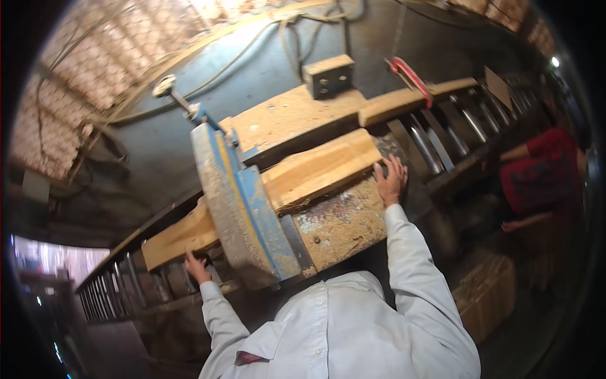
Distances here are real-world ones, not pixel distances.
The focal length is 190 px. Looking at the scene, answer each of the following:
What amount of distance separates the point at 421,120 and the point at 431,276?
69.3 cm

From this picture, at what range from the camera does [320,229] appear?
618mm

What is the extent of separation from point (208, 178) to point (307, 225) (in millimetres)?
342

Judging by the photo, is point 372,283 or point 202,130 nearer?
point 202,130

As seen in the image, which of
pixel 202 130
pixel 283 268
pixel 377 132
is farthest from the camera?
pixel 377 132

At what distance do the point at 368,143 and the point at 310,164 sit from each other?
20.8cm

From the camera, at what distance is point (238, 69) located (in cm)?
72.0

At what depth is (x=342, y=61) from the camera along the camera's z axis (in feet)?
1.843

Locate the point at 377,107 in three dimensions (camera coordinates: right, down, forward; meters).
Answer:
(0.257, -0.291, 0.576)

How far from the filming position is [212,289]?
0.495 metres

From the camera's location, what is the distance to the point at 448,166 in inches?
24.23

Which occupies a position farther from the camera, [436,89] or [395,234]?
[436,89]

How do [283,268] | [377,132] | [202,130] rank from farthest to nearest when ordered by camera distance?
[377,132], [283,268], [202,130]

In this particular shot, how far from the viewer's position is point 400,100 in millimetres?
579

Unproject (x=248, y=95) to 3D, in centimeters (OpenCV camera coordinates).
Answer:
(-29.2, -53.2, 92.6)

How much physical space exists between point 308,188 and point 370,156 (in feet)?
0.748

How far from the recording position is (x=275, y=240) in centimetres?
56.6

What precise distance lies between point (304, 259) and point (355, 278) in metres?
0.176

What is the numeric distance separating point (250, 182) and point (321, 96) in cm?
42.6

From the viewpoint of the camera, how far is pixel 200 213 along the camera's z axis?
61.5 centimetres

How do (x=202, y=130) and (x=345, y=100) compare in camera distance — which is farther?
(x=345, y=100)

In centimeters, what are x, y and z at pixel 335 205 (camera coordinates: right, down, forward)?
(10.9, 4.0, 62.8)

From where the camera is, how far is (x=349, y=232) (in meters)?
0.605
